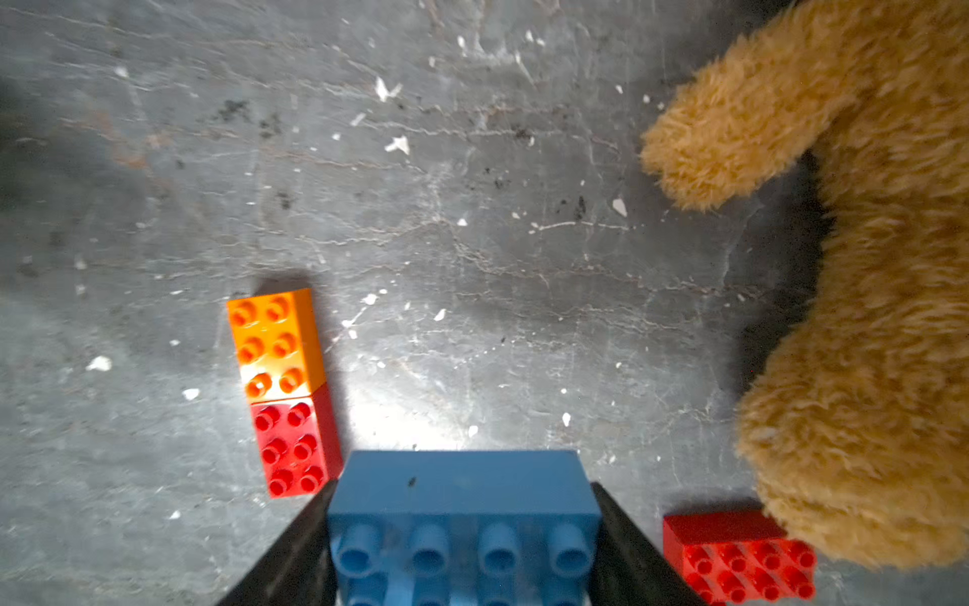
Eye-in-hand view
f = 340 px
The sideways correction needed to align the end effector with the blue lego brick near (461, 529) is 0.002 m to the left.
